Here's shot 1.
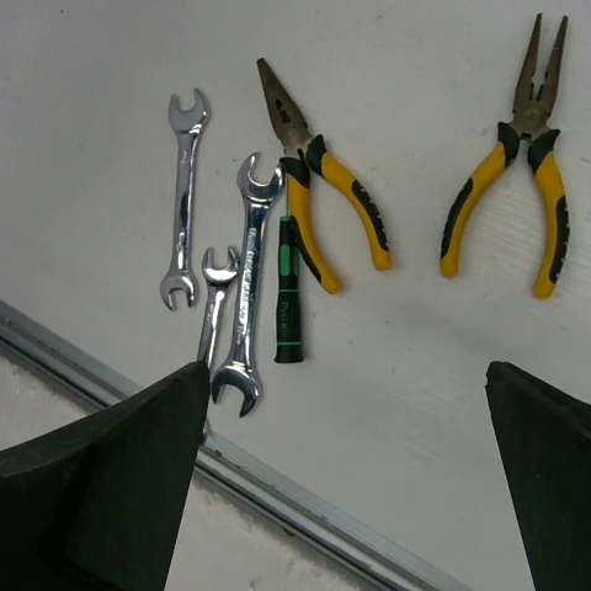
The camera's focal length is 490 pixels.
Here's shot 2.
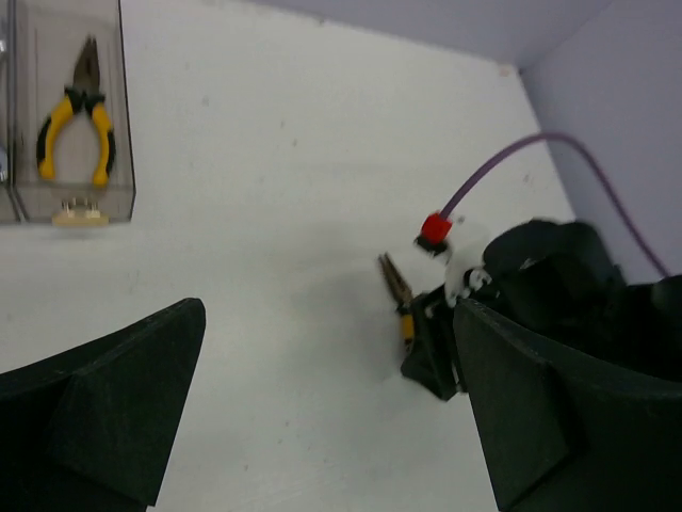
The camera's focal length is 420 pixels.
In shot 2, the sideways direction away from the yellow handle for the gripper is right.
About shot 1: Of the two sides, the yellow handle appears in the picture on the right.
